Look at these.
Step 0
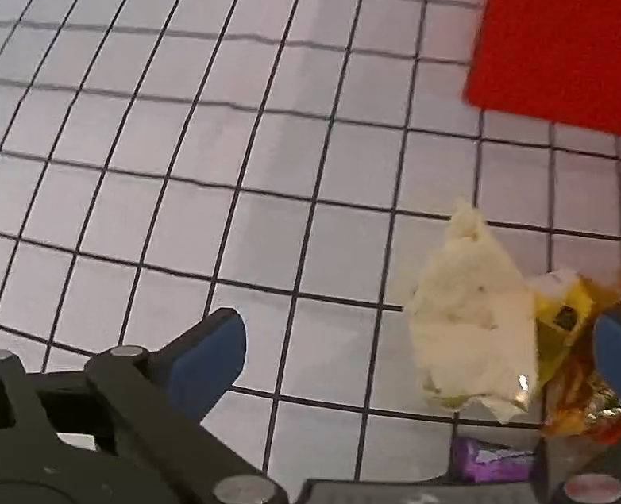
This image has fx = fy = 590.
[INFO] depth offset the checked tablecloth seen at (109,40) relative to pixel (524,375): 14 cm
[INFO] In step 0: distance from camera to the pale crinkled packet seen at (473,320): 20 cm
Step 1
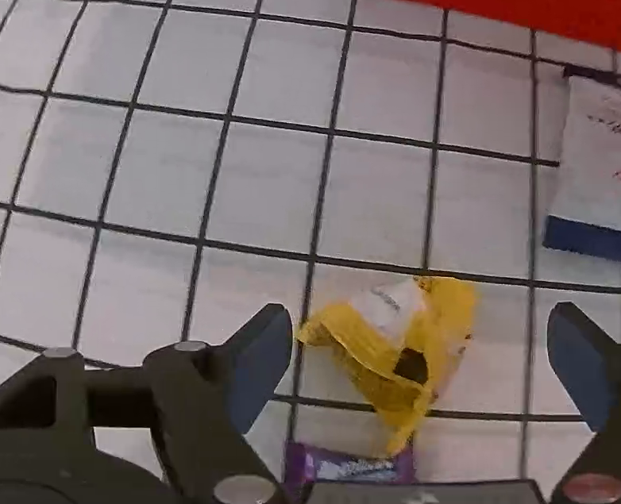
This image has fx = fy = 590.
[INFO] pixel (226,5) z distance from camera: 23 cm
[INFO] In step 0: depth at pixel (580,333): 20 cm
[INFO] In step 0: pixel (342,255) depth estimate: 27 cm
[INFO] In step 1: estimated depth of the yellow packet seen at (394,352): 18 cm
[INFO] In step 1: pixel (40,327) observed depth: 19 cm
